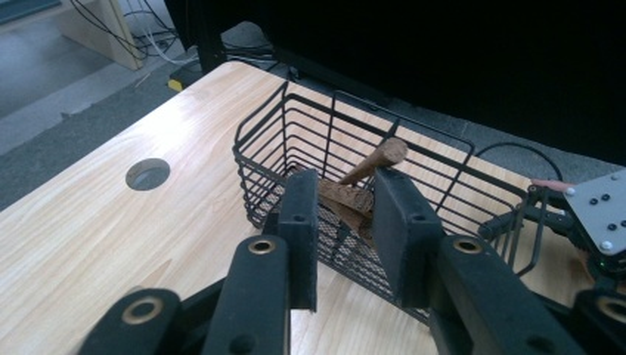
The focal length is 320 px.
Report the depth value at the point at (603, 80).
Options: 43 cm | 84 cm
84 cm
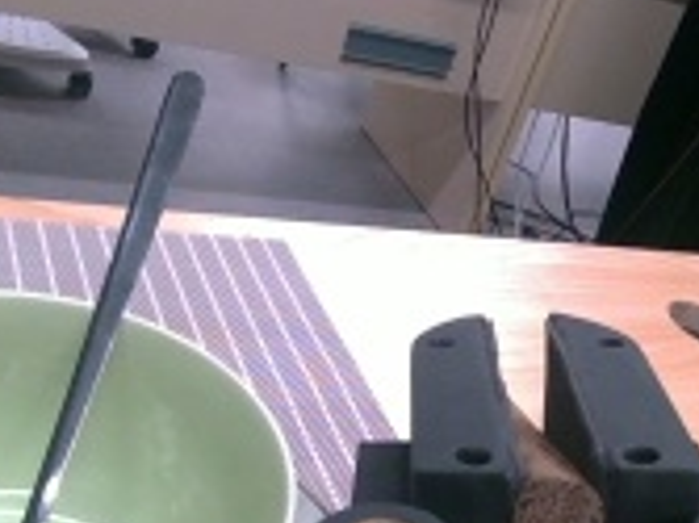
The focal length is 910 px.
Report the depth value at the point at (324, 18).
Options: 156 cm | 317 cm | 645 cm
156 cm
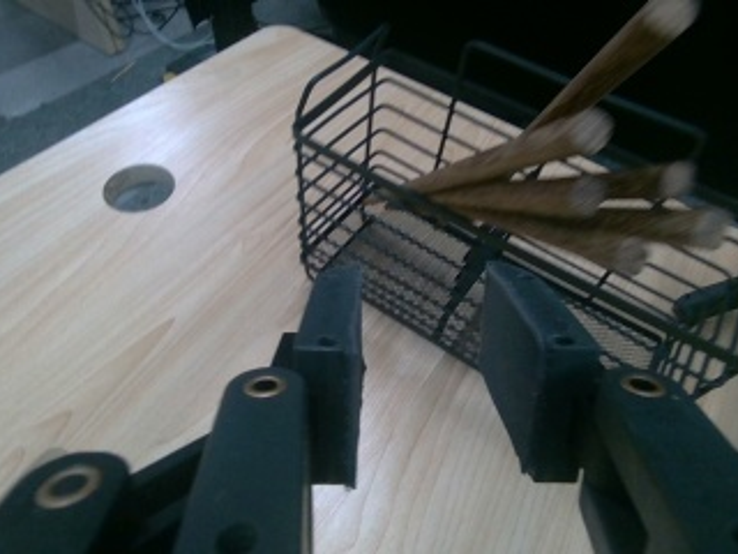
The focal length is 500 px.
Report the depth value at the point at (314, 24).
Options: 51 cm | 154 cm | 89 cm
154 cm
